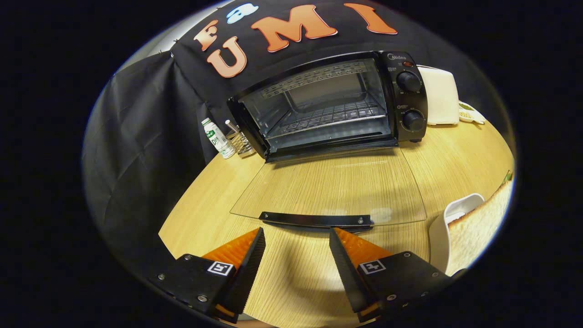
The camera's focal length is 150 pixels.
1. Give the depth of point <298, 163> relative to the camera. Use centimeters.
31.3 cm
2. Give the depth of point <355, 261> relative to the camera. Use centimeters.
7.6 cm
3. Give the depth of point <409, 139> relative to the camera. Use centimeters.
20.0 cm
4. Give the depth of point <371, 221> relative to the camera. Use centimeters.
16.8 cm
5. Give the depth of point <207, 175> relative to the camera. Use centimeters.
49.1 cm
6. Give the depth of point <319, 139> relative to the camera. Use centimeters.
29.2 cm
